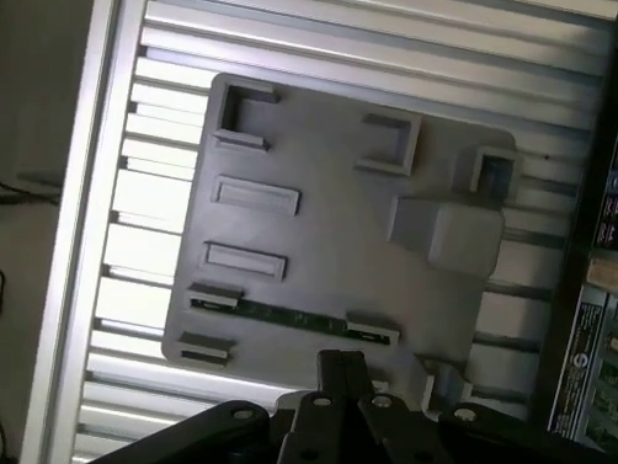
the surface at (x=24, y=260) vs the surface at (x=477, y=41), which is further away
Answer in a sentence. Measured from the camera, the farther of the surface at (x=24, y=260) and the surface at (x=477, y=41) is the surface at (x=24, y=260).
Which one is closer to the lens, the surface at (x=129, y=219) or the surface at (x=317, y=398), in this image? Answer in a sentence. In the depth comparison of the surface at (x=129, y=219) and the surface at (x=317, y=398), the closer one is the surface at (x=317, y=398).
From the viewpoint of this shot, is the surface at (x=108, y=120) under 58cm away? Yes
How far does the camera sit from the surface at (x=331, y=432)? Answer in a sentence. The camera sees the surface at (x=331, y=432) at a depth of 9.4cm.
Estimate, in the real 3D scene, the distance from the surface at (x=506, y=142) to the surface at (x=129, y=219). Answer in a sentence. The direct distance between the surface at (x=506, y=142) and the surface at (x=129, y=219) works out to 27.6cm.
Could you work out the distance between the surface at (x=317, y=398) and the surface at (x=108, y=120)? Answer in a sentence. A straight line from the surface at (x=317, y=398) to the surface at (x=108, y=120) would be 29.6cm long.
